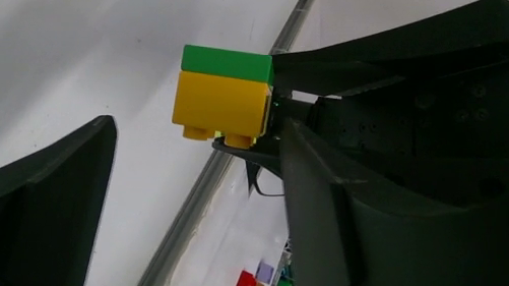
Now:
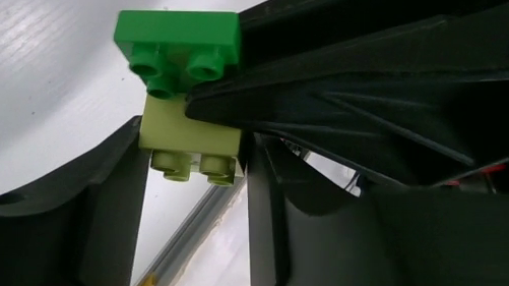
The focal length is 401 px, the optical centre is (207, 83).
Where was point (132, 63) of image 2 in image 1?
moved
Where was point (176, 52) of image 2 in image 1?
moved
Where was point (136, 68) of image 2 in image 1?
moved
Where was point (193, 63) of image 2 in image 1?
moved
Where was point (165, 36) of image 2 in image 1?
moved
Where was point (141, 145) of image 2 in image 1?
on the gripper
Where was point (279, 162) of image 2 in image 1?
on the gripper
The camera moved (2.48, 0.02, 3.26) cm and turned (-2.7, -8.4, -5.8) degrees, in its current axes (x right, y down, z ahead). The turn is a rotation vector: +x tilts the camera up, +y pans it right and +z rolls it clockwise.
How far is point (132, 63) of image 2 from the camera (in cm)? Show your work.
In image 1: it moved, so can't triangulate
Estimated depth ≈ 10.4 cm
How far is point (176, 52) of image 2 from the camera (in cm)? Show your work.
In image 1: it moved, so can't triangulate
Estimated depth ≈ 10.4 cm
